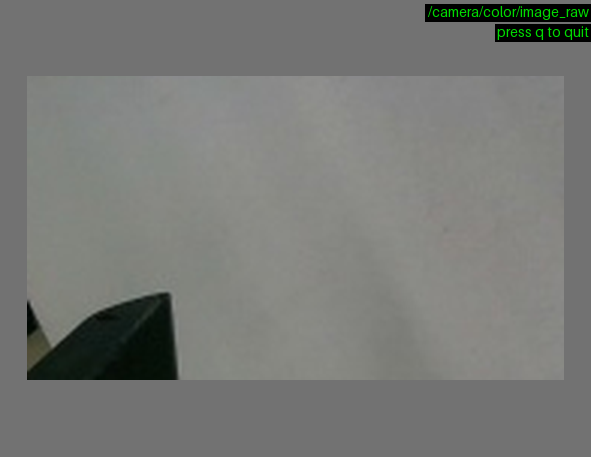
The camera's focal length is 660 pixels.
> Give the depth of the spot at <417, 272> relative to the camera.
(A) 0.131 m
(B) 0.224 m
B
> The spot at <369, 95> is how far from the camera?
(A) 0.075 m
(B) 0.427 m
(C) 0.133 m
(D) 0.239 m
D
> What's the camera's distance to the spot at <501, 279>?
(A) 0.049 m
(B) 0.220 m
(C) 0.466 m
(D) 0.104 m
B
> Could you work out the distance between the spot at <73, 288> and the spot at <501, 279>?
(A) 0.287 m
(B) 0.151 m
B
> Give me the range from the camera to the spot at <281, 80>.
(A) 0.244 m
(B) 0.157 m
A
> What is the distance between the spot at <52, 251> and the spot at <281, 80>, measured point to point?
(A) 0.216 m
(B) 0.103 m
B
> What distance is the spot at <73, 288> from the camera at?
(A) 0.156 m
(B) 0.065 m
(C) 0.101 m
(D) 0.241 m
D
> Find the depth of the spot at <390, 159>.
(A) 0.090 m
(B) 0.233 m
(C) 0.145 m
B
